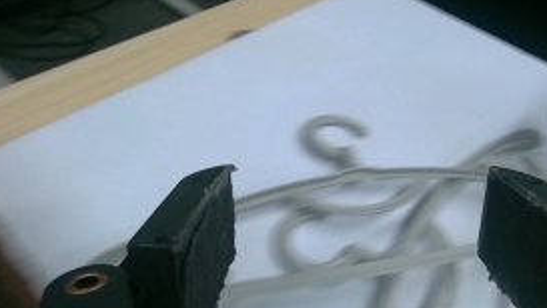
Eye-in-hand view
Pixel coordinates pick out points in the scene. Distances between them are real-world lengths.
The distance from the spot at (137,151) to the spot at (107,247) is 9.5 cm.
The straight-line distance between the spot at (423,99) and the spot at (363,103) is 7.1 cm.
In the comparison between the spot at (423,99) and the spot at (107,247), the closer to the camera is the spot at (107,247).
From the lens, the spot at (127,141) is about 39.0 cm away.
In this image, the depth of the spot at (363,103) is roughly 45.3 cm.
